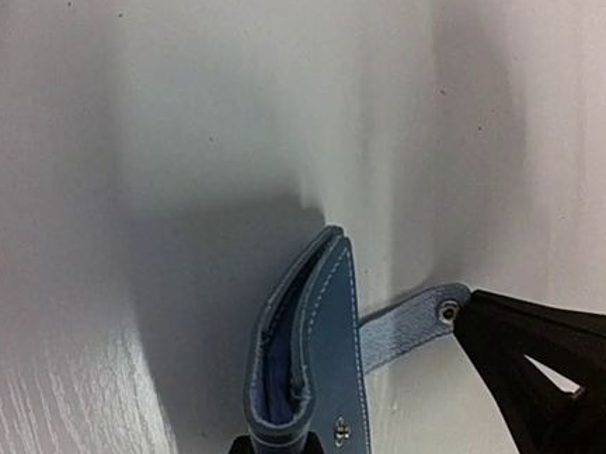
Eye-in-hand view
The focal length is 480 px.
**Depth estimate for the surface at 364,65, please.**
148 mm.

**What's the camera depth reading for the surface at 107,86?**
112 mm.

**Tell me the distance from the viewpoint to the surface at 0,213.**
104 mm.

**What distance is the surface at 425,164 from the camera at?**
168 mm.

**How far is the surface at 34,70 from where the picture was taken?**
102 mm.

